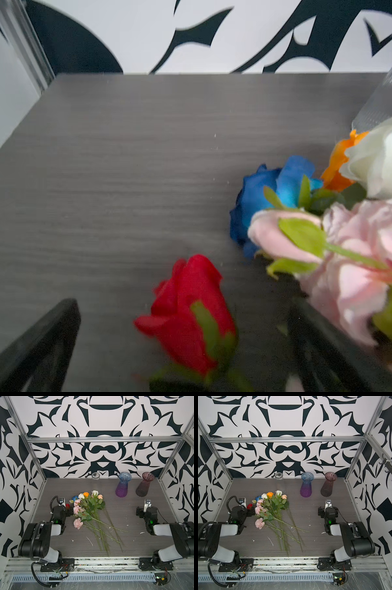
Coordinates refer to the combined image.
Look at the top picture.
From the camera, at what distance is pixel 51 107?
319 millimetres

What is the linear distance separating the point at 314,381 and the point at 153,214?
156mm

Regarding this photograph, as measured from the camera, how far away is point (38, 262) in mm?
178

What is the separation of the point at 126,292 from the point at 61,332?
3.35 inches

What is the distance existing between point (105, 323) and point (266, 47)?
444 millimetres

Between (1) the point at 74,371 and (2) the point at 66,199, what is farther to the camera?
(2) the point at 66,199

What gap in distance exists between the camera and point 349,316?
103mm

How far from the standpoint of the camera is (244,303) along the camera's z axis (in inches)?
6.45

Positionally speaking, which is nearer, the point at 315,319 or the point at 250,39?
the point at 315,319

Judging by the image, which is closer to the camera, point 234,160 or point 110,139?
point 234,160

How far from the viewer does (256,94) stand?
337 mm

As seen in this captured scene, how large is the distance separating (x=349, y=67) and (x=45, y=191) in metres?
0.521

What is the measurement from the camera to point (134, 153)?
260 mm

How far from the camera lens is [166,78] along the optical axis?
1.215 ft

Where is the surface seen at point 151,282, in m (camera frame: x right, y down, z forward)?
(-0.035, 0.063, 0.170)

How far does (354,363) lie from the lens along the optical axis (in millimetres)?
66

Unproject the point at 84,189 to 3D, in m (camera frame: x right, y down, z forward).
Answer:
(-0.120, -0.007, 0.226)

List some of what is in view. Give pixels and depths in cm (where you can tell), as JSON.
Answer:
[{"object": "blue rose", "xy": [262, 199]}, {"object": "red rose", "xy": [189, 318], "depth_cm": 11.0}]
